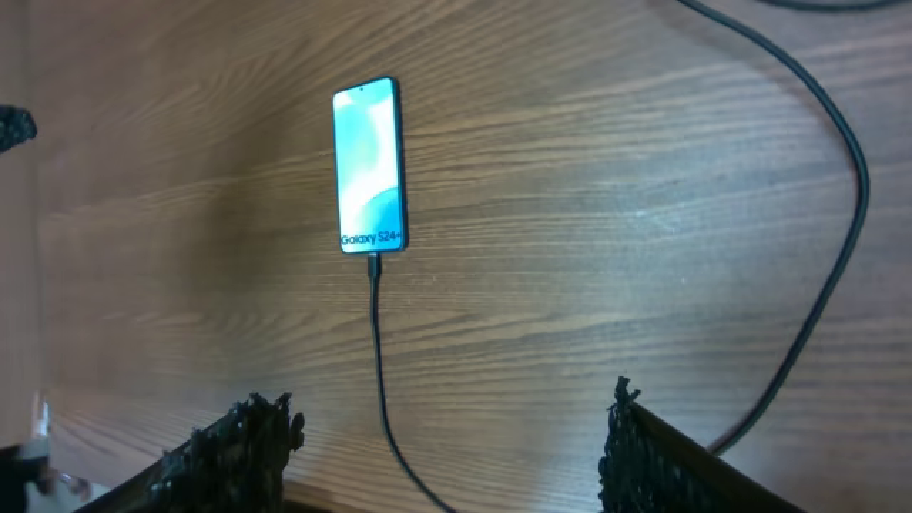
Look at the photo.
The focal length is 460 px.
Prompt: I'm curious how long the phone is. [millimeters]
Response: About 157 mm

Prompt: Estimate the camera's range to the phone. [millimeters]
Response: About 428 mm

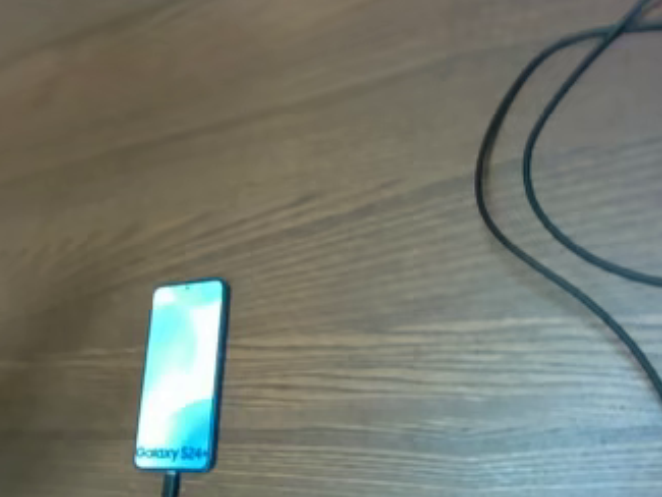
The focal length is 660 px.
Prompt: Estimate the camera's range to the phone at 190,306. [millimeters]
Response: About 556 mm

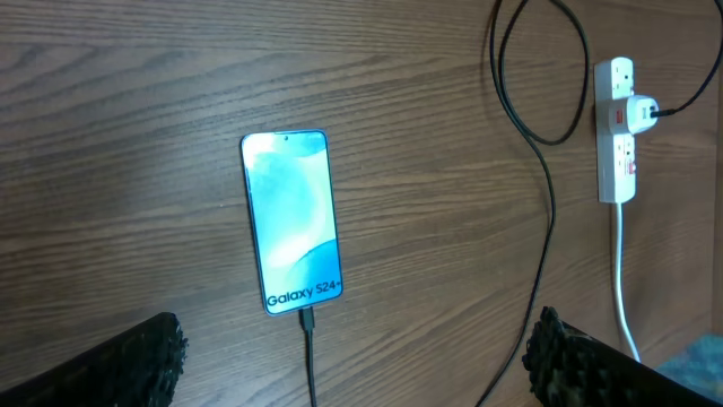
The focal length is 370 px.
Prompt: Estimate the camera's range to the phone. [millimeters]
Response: About 316 mm

